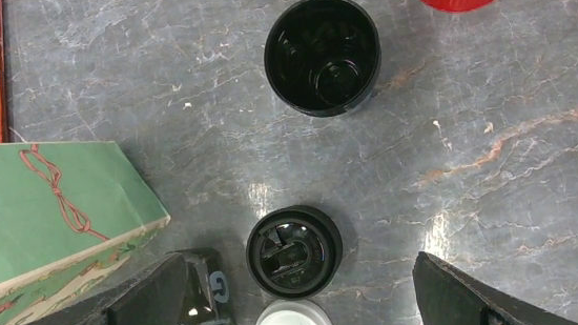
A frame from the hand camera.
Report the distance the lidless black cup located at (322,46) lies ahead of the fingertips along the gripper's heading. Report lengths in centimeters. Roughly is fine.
That'd be 27cm.
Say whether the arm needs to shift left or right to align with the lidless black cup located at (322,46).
That's right.
